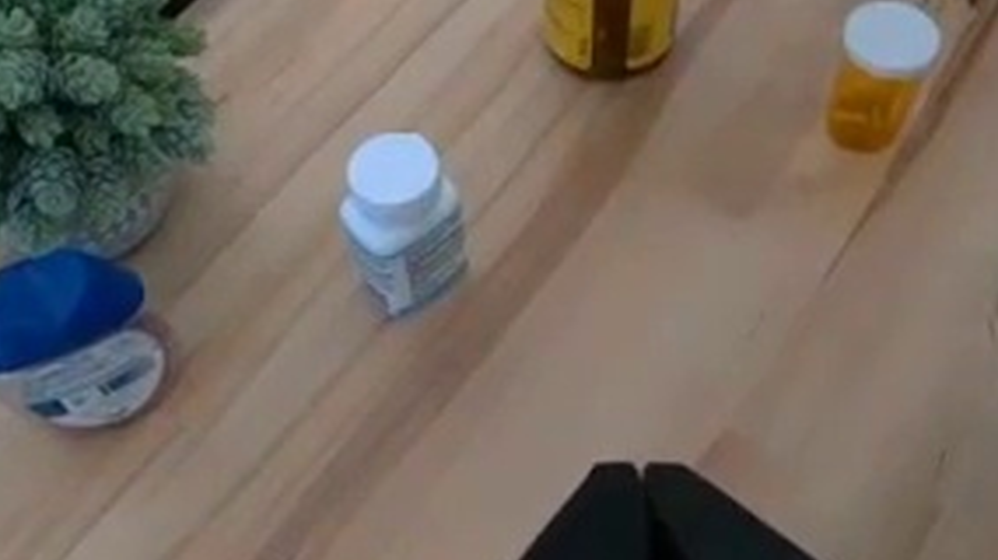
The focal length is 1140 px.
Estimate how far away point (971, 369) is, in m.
0.529
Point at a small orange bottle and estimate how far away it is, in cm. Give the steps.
Pixel: (891, 50)
Opposite edges: (869, 149), (900, 2)
Size in pixels = √((900 − 869)² + (149 − 2)²) = 150 px
Physical size ≈ 7.5 cm
Distance from the camera = focal length × physical size / size in pixels = 1140 × 7.5 / 150 = 57.0 cm
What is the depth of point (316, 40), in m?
0.638
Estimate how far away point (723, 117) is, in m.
0.606
